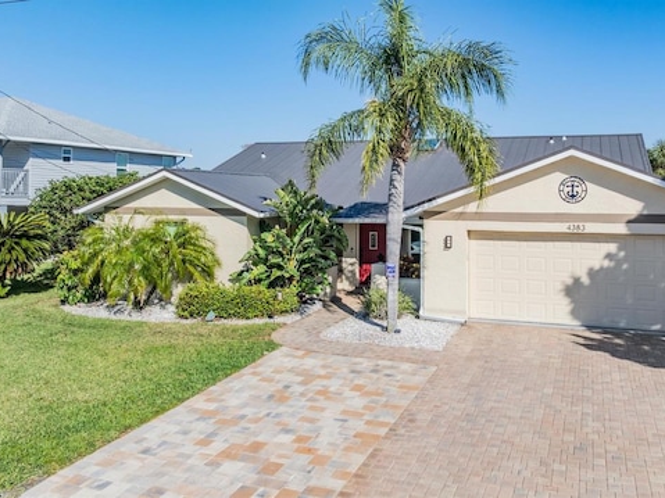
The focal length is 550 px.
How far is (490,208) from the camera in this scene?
42.4 ft

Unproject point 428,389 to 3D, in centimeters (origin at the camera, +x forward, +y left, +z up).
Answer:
(868, -153, -223)

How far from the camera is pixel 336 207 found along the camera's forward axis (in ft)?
56.6

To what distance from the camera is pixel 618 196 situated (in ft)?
38.8

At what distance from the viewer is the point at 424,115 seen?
1101 centimetres

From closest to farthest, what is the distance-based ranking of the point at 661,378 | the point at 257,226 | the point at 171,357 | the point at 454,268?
the point at 661,378, the point at 171,357, the point at 454,268, the point at 257,226

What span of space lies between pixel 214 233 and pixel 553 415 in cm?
1090

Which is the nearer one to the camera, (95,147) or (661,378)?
(661,378)

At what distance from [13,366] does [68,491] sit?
18.1ft

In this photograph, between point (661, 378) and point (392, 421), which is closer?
point (392, 421)

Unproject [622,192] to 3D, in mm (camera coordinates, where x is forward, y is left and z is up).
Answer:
(11781, -6387, 1255)

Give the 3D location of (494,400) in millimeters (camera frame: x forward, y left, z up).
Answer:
(8123, -2439, -2268)

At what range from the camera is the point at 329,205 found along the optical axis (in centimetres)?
1709

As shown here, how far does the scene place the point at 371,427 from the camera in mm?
7179

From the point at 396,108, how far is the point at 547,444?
7.14m

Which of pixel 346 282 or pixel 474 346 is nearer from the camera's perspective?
pixel 474 346

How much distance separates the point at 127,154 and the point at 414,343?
939 inches

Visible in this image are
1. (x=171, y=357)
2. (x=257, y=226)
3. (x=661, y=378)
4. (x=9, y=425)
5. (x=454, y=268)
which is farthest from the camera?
(x=257, y=226)

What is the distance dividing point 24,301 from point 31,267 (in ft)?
3.69

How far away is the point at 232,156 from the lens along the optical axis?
23237 mm

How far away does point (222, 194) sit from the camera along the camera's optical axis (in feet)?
50.0

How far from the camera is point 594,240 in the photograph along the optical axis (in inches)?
485

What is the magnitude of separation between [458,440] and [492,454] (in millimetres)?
502
